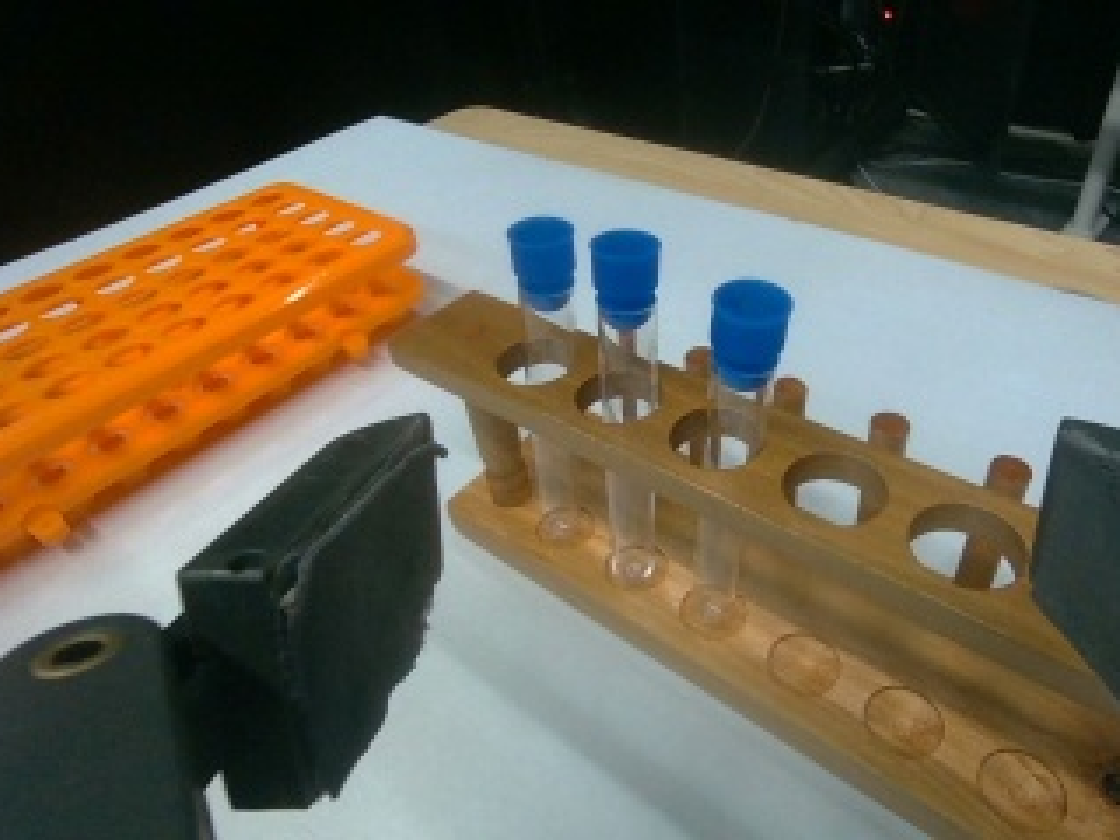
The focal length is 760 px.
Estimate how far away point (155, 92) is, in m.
1.030
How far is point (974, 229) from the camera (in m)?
0.462
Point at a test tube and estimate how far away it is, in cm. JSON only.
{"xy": [540, 236], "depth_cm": 18.2}
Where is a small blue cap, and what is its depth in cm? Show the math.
Location: (621, 250)
Endpoints: (626, 232), (626, 327)
Span in pixels = 327 - 232 = 95 px
Real span: about 2.2 cm
Depth = focal length * real span / span in pixels = 760 * 2.2 / 95 = 17.6 cm
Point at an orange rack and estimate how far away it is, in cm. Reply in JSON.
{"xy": [85, 376], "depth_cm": 29.0}
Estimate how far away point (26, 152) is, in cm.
92.1
